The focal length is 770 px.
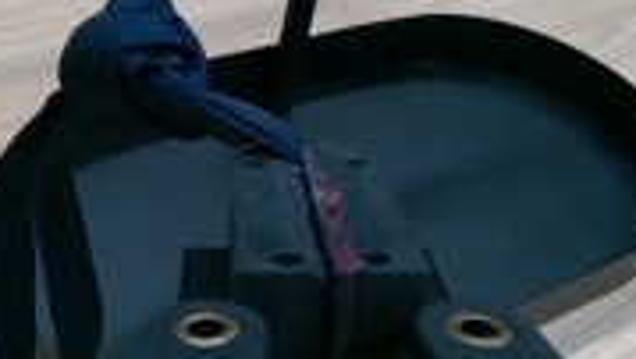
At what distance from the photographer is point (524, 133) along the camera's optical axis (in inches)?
15.10

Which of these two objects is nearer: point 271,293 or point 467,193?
point 271,293

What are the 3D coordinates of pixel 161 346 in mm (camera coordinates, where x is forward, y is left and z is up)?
(68, 14, -15)

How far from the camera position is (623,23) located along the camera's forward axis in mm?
490

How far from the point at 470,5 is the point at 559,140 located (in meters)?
0.123

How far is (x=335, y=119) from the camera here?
36.1 centimetres

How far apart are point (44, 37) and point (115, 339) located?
18.2 centimetres

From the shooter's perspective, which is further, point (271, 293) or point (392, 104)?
point (392, 104)

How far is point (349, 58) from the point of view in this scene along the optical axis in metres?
0.377

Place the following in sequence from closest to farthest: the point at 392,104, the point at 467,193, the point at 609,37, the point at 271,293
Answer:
1. the point at 271,293
2. the point at 467,193
3. the point at 392,104
4. the point at 609,37

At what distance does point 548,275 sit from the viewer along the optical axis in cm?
31.8

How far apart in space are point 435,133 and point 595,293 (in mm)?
104

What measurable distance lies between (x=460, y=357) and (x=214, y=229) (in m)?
0.233

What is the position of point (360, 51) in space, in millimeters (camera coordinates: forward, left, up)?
(379, -19, 62)

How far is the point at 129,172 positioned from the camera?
30.9cm

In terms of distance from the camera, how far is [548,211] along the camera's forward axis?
34.6 cm

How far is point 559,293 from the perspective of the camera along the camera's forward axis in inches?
10.90

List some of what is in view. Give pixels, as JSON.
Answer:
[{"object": "dark navy cloth strap", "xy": [143, 72]}]
